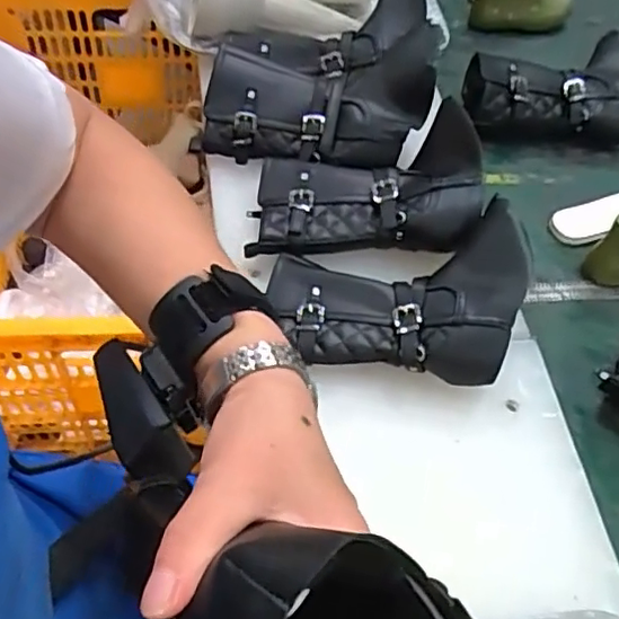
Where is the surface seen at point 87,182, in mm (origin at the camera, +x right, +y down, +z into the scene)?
(-110, -62, 329)

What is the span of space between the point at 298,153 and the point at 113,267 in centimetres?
30.9

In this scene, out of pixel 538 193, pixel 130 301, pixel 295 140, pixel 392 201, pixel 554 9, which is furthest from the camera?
pixel 554 9

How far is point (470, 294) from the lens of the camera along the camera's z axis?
0.493 m

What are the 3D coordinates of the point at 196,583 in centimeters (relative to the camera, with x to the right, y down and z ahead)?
(-3.5, 8.4, 19.3)

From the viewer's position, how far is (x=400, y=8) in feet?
2.085

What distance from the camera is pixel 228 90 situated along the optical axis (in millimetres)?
607

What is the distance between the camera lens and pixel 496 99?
72.1 centimetres

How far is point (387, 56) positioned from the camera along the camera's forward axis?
25.13 inches

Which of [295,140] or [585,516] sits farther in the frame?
[295,140]

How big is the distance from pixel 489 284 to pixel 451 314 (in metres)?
0.034

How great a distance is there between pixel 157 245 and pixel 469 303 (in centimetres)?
25.7

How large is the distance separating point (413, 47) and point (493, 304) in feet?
0.881

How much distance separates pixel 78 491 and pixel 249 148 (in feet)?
1.079

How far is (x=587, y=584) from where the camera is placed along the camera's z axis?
0.429 metres

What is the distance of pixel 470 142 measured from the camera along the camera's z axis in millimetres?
558

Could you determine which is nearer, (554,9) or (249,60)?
(249,60)

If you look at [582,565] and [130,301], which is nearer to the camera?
[130,301]

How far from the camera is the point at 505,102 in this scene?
0.726 meters

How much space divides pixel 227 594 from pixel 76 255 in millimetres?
234

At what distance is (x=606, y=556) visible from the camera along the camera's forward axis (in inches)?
17.55

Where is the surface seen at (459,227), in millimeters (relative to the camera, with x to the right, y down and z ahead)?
(120, -64, 554)

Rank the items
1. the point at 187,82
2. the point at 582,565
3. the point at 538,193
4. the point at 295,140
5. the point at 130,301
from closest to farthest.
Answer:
the point at 130,301 → the point at 582,565 → the point at 295,140 → the point at 538,193 → the point at 187,82
